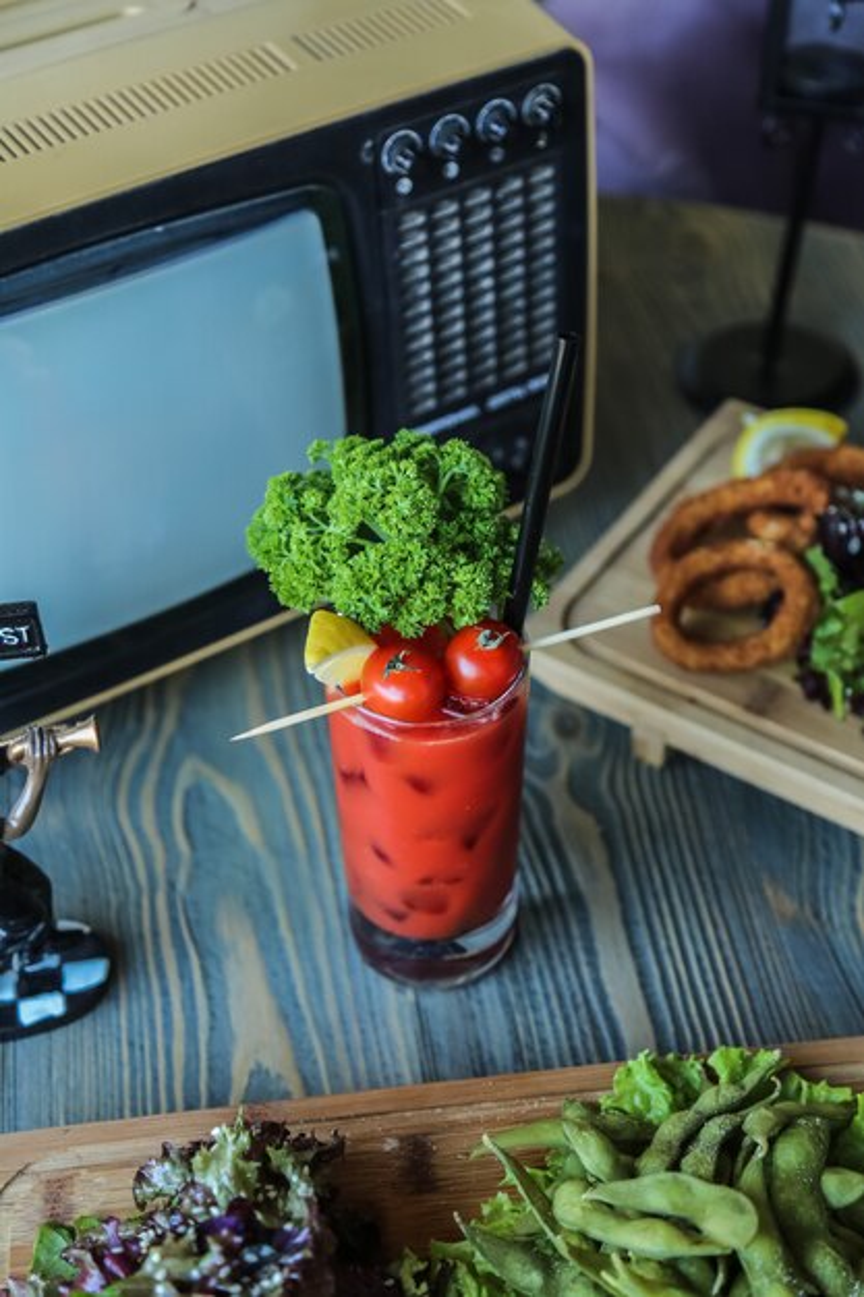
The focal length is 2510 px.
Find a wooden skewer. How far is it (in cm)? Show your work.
Location: (529, 649)
Endpoints: (231, 740), (657, 608)
Size in pixels = √((657 - 231)² + (740 - 608)²) = 446 px
True size ≈ 16.7 cm
Depth = focal length · true size / size in pixels = 2510 · 16.7 / 446 = 94.0 cm
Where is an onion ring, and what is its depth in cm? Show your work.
Location: (738, 506)
Endpoints: (651, 545), (819, 477)
Size in pixels = √((819 - 651)² + (545 - 477)²) = 181 px
True size ≈ 8.3 cm
Depth = focal length · true size / size in pixels = 2510 · 8.3 / 181 = 115.1 cm
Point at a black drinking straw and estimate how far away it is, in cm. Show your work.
Location: (541, 475)
Endpoints: (512, 628), (570, 334)
Size in pixels = √((570 - 512)² + (628 - 334)²) = 300 px
True size ≈ 10.8 cm
Depth = focal length · true size / size in pixels = 2510 · 10.8 / 300 = 90.4 cm
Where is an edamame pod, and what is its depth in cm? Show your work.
Location: (626, 1227)
Endpoints: (552, 1202), (728, 1250)
Size in pixels = √((728 - 552)² + (1250 - 1202)²) = 182 px
True size ≈ 6.2 cm
Depth = focal length · true size / size in pixels = 2510 · 6.2 / 182 = 85.5 cm
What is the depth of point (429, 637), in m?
0.94
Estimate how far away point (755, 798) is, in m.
1.11
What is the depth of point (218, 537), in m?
1.07
